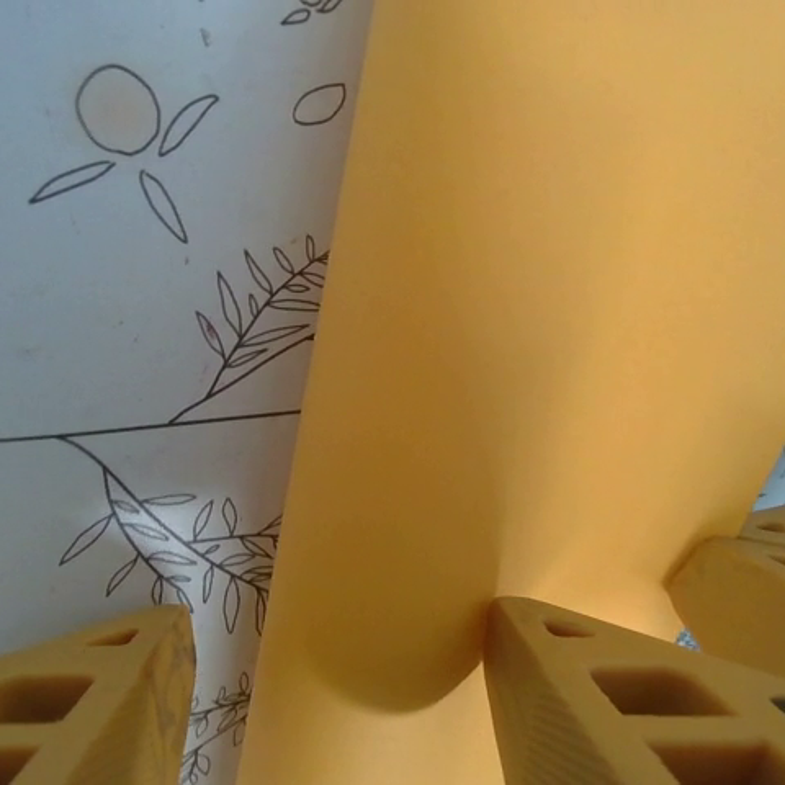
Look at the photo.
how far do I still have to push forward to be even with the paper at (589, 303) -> About 1.9cm.
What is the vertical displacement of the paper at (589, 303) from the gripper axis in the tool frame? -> 4.4cm up.
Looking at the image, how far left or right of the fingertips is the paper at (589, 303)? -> 3.6cm to the right.
